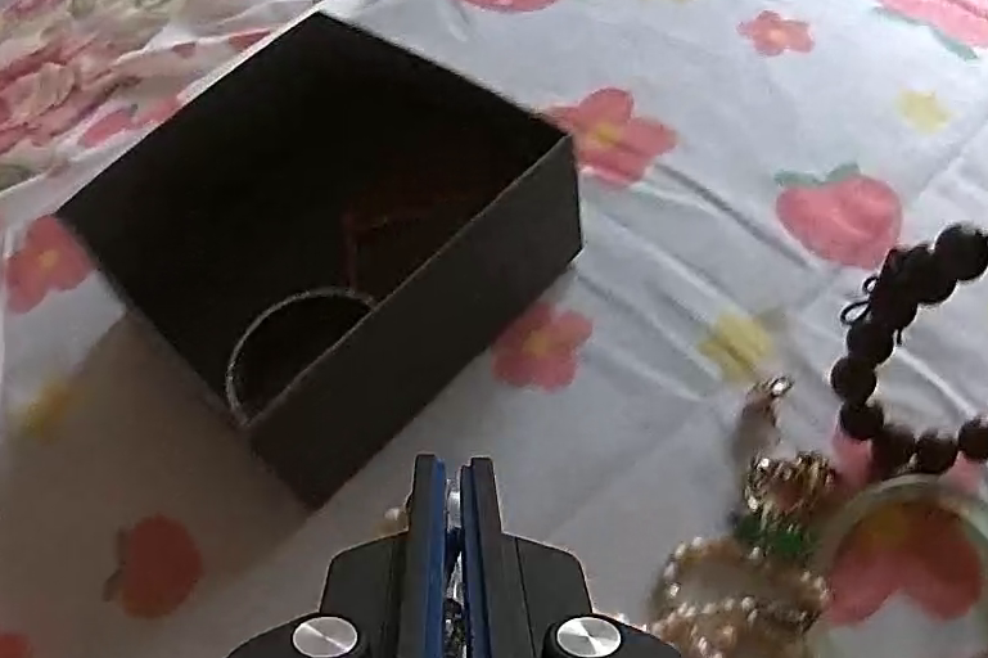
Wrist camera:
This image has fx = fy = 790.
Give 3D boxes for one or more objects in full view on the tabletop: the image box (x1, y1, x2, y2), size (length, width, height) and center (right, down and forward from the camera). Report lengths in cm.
black open box: [62, 13, 582, 508], [13.5, 13.0, 5.7], [-5.8, -3.3, 25.9] cm

